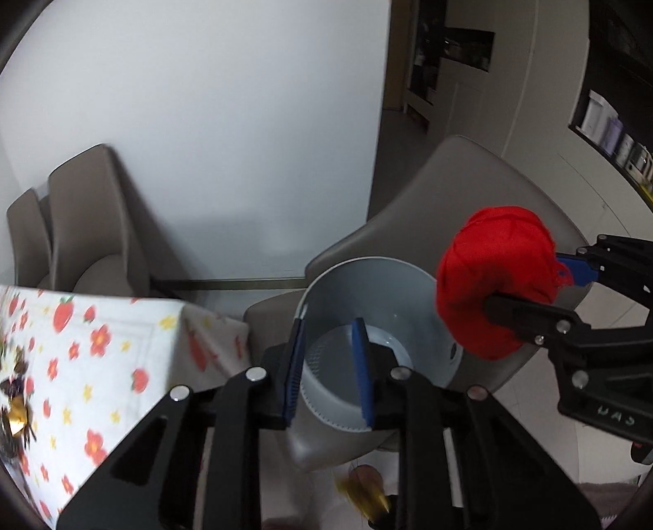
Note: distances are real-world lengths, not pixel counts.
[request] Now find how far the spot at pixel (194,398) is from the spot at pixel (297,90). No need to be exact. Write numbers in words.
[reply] Six hundred eighty-four millimetres.
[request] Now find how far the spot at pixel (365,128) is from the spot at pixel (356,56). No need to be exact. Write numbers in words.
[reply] Two hundred nineteen millimetres.
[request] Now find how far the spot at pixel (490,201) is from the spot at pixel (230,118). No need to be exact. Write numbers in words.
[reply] Six hundred fifty-nine millimetres.
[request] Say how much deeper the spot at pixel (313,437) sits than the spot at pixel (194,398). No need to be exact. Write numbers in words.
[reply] Three hundred sixty-eight millimetres.
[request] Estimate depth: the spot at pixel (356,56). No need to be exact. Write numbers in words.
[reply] Four hundred sixty-seven millimetres.
